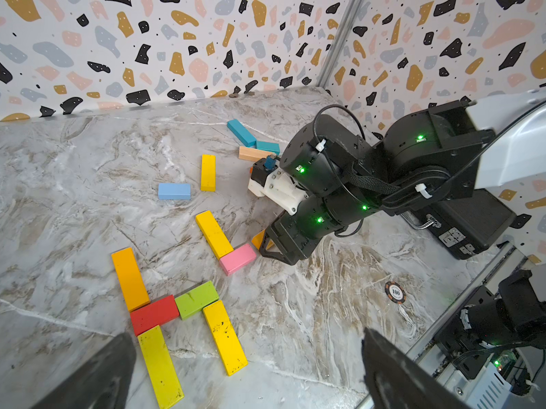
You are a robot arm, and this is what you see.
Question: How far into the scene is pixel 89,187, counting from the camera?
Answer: 38.8 centimetres

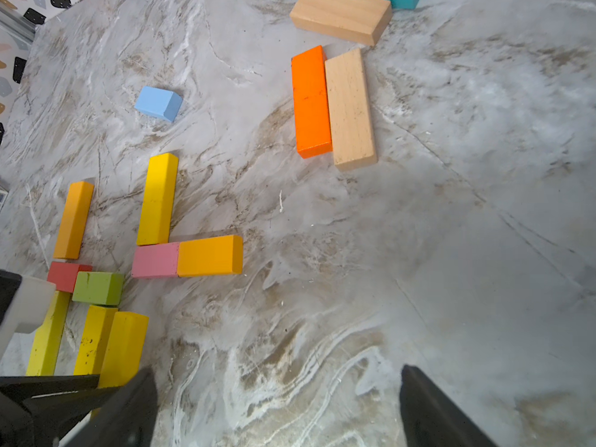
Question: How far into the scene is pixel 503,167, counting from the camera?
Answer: 19.3 centimetres

